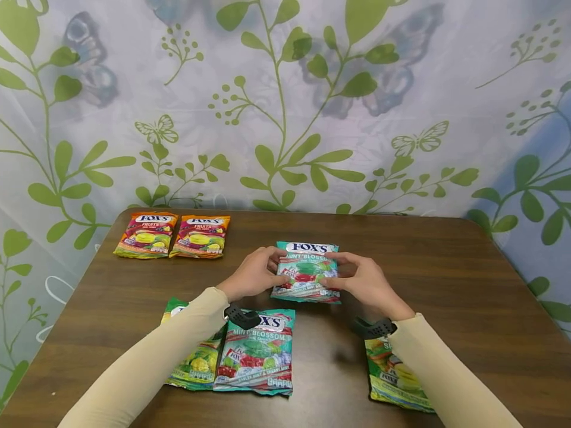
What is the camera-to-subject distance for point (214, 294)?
1.447ft

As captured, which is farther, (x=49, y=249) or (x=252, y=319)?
(x=49, y=249)

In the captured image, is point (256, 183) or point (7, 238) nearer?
point (7, 238)

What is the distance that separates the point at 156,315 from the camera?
1.799 ft

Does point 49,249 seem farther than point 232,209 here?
No

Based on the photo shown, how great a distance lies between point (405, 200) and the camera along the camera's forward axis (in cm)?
82.4

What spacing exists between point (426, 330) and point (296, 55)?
54.4 centimetres

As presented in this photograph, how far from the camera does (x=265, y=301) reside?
599 mm

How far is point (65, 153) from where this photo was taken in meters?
0.588

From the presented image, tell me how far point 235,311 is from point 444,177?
62.9 centimetres

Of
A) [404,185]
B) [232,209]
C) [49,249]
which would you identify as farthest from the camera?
[232,209]

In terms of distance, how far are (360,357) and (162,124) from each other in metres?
0.686

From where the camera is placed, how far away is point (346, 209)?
32.15 inches

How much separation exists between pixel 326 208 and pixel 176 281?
456 mm

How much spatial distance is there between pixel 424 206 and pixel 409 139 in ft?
0.871

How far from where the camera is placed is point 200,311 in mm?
419

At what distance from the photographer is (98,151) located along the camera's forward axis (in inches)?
25.48

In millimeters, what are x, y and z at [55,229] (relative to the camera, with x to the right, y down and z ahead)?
(-542, 42, 589)

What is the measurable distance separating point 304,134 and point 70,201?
0.599m

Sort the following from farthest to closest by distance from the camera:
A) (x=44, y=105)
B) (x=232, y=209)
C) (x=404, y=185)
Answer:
(x=232, y=209)
(x=404, y=185)
(x=44, y=105)

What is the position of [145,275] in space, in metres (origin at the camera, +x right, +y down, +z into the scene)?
(-0.330, 0.162, 0.619)

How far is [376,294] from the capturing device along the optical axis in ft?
1.559

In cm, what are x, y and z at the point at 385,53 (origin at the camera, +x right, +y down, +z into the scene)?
(16.7, -30.3, 50.8)
